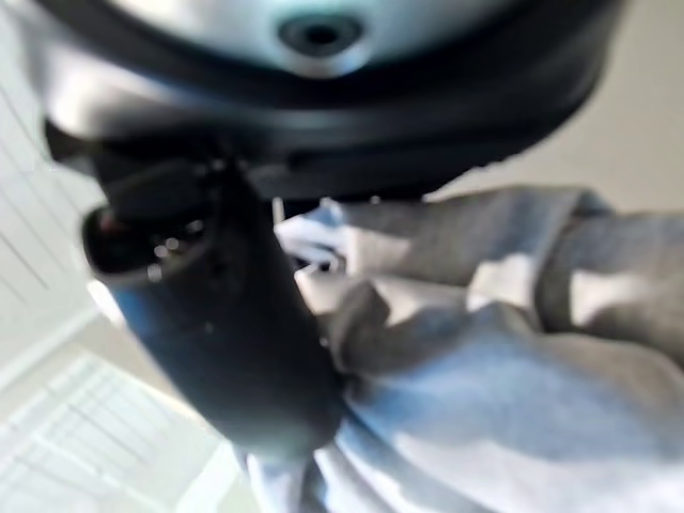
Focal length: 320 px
The scene depth at pixel (506,376) is 8cm.
Depth-wise, of pixel (377,275) and pixel (642,432), the nearer is pixel (642,432).
The vector from pixel (635,294) to pixel (506,376) has a length of 3cm.
Measured from the camera, pixel (532,440) is 8cm away.
Pixel (635,294) lies at roughly 7cm from the camera.
